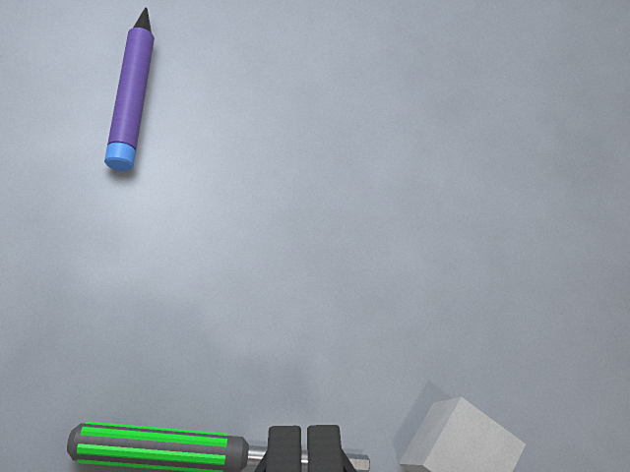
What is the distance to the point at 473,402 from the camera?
11.61 inches

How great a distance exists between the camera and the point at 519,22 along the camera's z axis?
1.275 ft

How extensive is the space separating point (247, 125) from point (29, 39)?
128 mm

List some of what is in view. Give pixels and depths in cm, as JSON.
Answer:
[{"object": "screwdriver", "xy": [171, 448], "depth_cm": 24.9}, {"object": "block", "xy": [461, 442], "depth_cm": 25.3}, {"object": "marker", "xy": [130, 95], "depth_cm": 30.5}]

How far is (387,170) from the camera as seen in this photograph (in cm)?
33.2

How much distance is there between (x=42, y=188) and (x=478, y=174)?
0.238m

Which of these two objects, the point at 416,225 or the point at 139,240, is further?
the point at 416,225

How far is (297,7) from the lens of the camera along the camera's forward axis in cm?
36.1

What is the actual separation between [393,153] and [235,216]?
0.099 m

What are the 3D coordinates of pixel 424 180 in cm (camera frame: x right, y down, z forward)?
(6.3, -3.2, 33.4)

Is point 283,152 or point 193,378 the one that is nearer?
point 193,378

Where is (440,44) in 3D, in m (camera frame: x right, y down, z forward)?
(0.079, -0.121, 0.371)

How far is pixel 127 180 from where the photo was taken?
0.304 metres

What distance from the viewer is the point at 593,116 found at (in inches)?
14.64

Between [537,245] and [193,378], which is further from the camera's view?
[537,245]

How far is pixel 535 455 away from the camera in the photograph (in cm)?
29.1

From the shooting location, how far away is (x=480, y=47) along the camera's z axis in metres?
0.375

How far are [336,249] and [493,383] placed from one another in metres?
0.106
